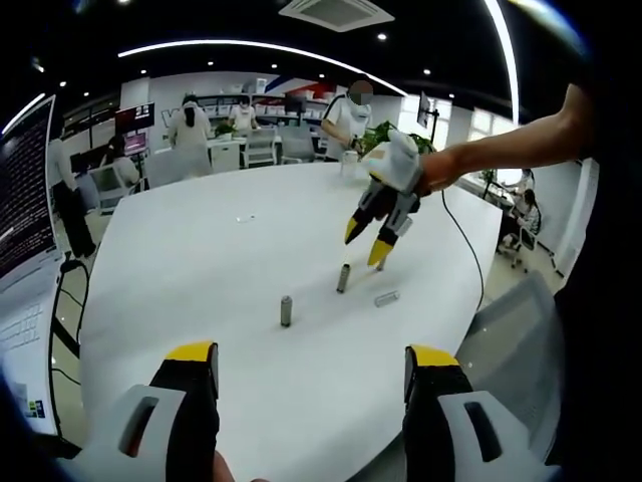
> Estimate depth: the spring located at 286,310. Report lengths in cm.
27.9 cm.
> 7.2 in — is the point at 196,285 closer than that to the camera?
No.
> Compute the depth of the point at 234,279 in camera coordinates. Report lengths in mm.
370 mm.
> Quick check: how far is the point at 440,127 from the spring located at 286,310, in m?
6.181 m.
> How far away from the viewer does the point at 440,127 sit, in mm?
4215 mm.
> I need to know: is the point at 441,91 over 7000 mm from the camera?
No.
